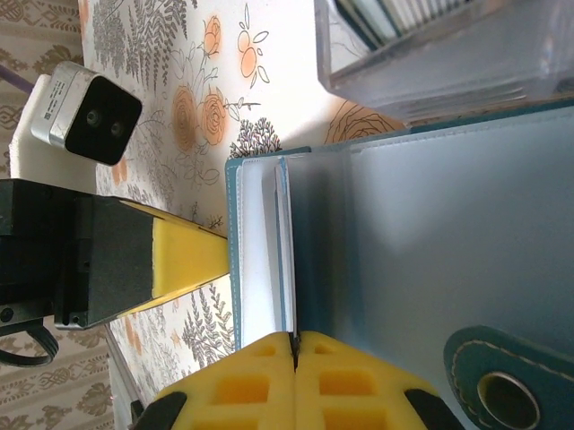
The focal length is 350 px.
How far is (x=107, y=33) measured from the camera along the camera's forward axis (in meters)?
0.346

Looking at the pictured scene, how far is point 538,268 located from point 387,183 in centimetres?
3.7

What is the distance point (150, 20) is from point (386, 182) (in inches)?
9.15

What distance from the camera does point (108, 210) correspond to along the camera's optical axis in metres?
0.158

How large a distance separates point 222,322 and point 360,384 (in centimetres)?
14.5

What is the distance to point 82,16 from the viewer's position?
438 mm

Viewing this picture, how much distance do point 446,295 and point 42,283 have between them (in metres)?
0.169

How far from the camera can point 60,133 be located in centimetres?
16.9

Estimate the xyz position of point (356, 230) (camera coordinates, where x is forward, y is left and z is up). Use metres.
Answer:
(0.100, -0.019, -0.005)

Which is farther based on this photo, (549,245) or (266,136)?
(266,136)

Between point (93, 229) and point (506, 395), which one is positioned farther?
point (93, 229)

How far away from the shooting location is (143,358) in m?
0.393

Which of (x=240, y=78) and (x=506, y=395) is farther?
(x=240, y=78)

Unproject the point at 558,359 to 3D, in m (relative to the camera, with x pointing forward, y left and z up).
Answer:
(0.064, -0.049, -0.027)

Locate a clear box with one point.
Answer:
(449, 64)

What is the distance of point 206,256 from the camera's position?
0.164 m

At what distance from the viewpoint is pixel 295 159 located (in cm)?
11.7

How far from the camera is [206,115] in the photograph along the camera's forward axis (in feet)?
0.617

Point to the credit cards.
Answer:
(403, 11)
